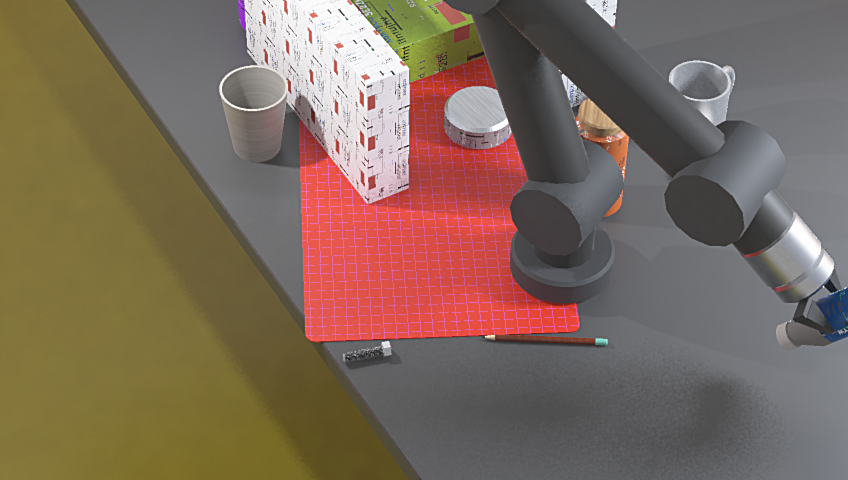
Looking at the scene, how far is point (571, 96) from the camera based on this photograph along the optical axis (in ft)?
8.586

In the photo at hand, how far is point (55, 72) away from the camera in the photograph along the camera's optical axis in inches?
151.67

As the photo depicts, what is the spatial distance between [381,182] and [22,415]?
103.3 cm

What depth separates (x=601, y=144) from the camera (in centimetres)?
240.6

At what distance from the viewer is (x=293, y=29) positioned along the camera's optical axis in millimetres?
2519

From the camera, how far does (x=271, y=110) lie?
8.177 ft

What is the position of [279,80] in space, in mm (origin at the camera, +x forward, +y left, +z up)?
(2532, 173, 191)

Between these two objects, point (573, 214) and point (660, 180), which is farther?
point (660, 180)

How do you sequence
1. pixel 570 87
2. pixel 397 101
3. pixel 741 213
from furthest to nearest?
pixel 570 87
pixel 397 101
pixel 741 213

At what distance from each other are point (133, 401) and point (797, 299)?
1.404m

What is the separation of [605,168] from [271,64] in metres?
0.509

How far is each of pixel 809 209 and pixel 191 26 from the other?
32.60 inches

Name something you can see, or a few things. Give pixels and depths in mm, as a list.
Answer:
- can [476,118]: 2564 mm
- pen [547,339]: 2353 mm

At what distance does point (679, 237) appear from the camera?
2477mm

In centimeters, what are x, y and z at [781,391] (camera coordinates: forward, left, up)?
(231.2, -39.1, -16.6)

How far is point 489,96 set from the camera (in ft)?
8.505

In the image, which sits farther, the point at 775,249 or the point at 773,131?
the point at 773,131

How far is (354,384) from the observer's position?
231.2 cm
